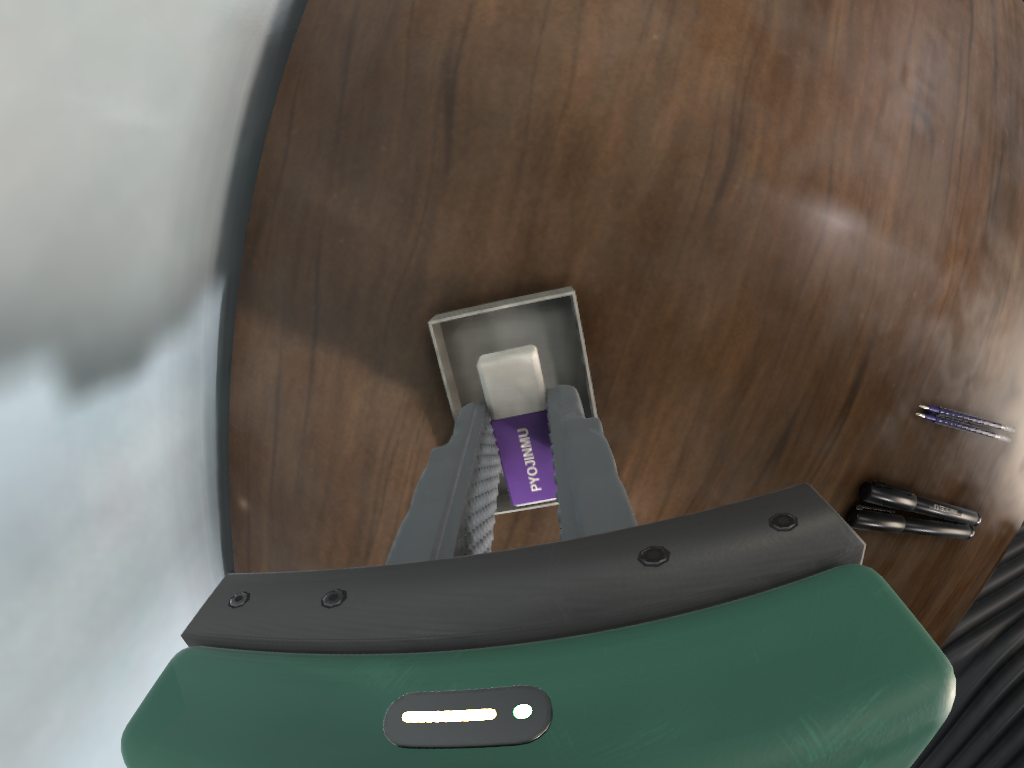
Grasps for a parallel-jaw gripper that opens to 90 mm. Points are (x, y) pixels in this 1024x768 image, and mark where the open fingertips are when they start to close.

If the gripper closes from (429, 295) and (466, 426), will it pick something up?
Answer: Yes

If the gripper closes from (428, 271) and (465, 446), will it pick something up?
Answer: Yes

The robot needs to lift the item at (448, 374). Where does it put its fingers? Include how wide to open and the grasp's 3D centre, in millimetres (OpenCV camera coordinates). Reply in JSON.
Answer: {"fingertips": [[423, 376], [608, 338]], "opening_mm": 81, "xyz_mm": [1, -11, 204]}

